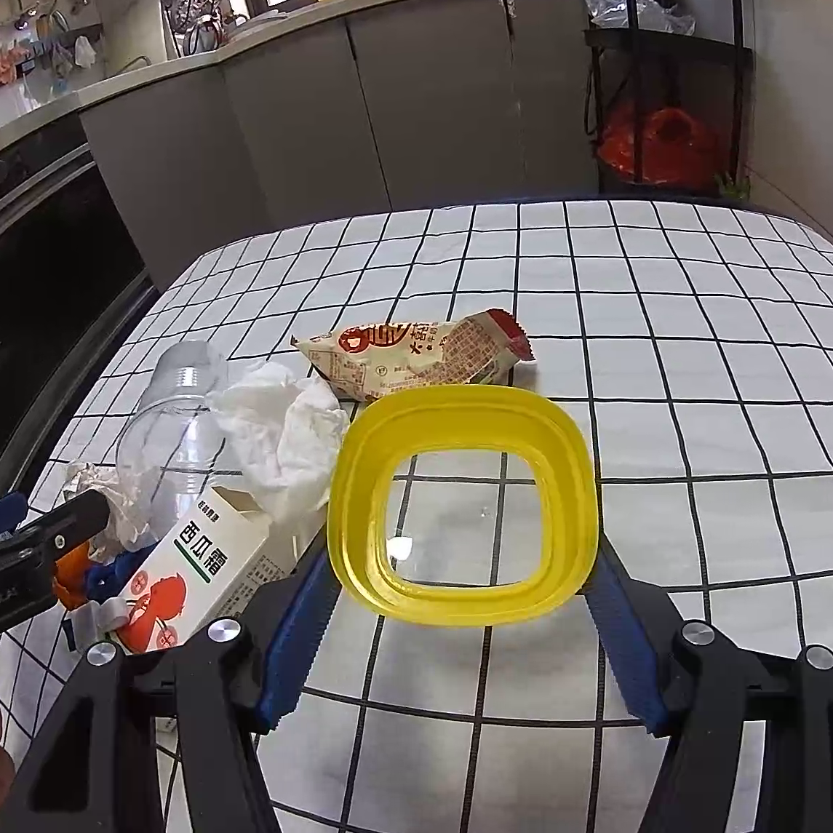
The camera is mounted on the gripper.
Is the snack wrapper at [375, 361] farther from the camera than the yellow lid? Answer farther if so, closer if not. farther
Is the yellow lid on the right-hand or left-hand side of the white tissue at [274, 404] in this picture? right
Is the yellow lid more than 4 cm wide? Yes
